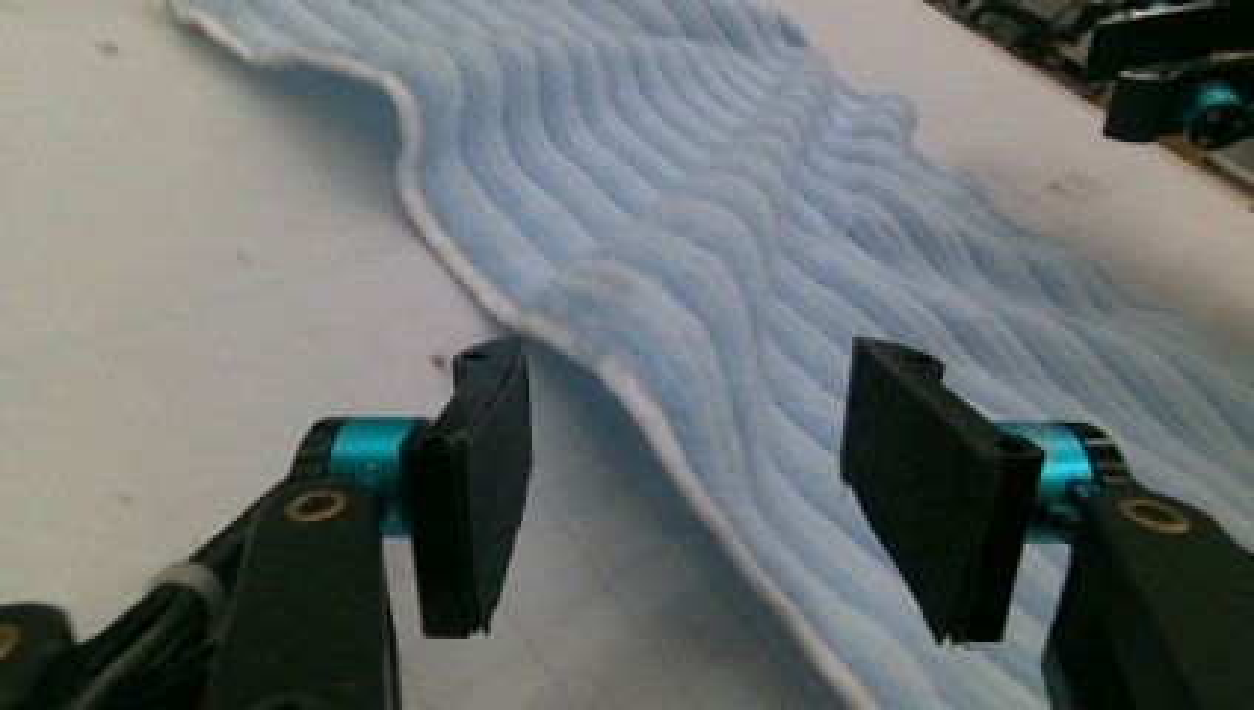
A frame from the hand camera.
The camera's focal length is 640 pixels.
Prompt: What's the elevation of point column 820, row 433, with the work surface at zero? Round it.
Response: 0 cm

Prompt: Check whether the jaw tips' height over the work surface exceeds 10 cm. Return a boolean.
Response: False

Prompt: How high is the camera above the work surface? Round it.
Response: 13 cm

